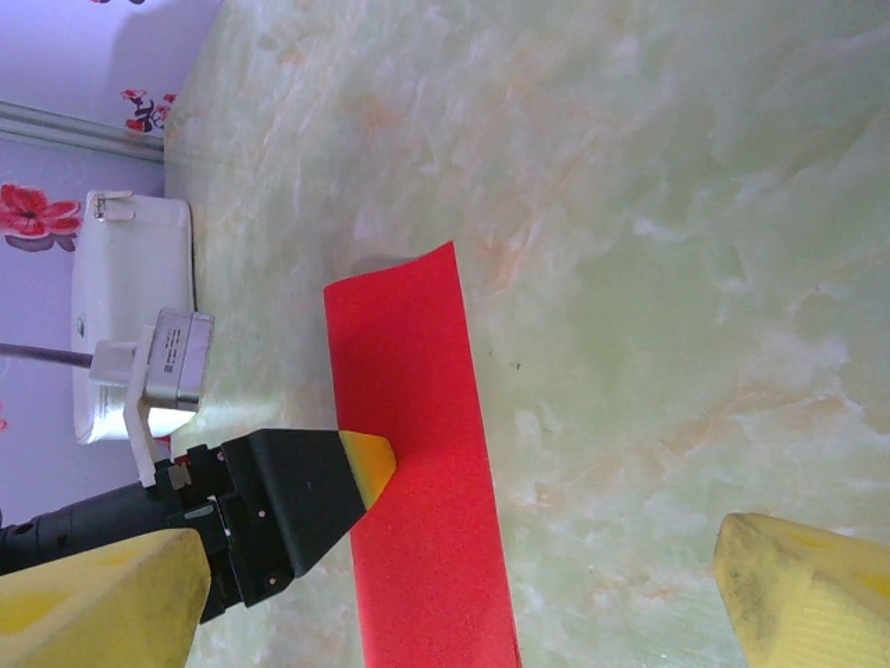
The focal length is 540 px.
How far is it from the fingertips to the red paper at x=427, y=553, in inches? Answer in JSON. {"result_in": 7}
